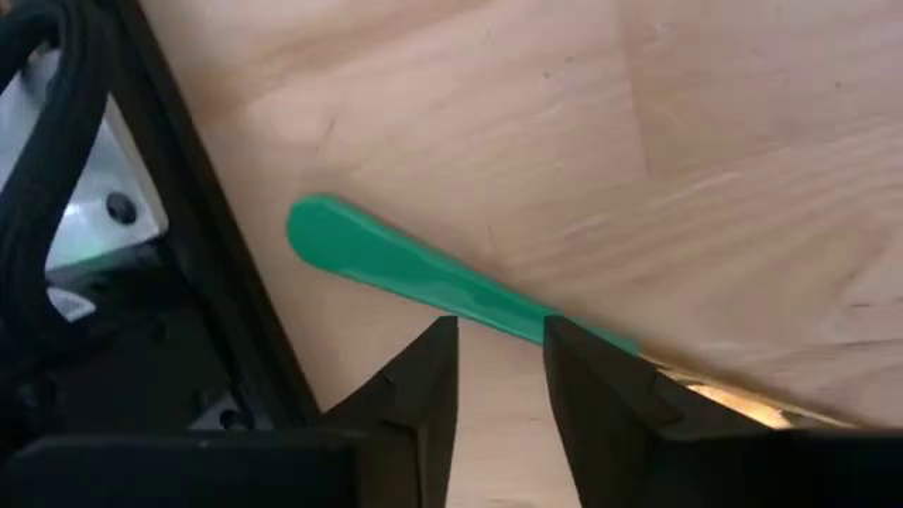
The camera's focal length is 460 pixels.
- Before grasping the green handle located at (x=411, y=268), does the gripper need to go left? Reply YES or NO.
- YES
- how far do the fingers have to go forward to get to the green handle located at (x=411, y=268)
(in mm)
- Approximately 25 millimetres
